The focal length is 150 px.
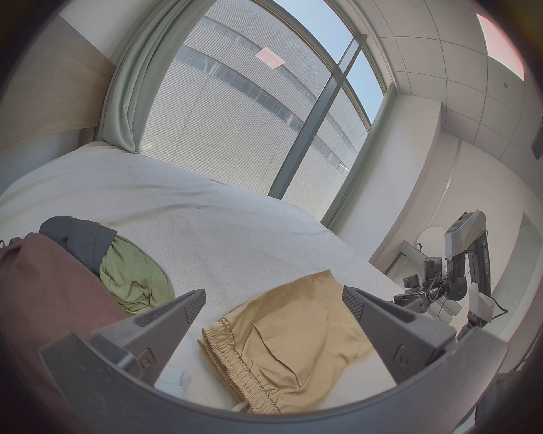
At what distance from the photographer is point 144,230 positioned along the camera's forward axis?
272 mm

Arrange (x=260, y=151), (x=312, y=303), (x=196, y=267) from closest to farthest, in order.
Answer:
(x=196, y=267) → (x=312, y=303) → (x=260, y=151)

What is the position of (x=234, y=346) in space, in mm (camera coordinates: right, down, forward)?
(-47, 162, 144)

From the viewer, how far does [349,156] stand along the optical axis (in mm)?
1944

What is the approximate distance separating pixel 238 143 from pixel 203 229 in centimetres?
101.5

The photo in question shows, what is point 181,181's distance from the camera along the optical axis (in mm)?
638

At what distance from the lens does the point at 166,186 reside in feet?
1.685

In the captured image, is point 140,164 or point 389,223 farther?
point 389,223

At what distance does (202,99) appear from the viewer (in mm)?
819

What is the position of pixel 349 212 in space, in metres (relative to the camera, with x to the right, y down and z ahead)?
(1.113, -0.077, 1.965)

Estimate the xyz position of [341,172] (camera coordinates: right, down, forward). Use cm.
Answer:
(104.2, -67.1, 201.8)

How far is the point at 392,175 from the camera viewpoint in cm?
158.7

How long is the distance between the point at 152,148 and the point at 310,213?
6.346 ft

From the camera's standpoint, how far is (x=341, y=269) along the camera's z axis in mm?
637

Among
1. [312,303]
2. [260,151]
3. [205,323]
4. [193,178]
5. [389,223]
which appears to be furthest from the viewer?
[389,223]

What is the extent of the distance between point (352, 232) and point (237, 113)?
1.976 meters

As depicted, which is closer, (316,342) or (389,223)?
(316,342)

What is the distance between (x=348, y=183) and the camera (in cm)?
186.8

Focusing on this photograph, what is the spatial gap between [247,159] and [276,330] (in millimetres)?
1322

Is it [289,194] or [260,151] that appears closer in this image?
[260,151]

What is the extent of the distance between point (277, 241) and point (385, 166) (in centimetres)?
204.1

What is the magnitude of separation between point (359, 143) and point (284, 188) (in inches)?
61.29

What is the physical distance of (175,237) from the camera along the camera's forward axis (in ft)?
1.039
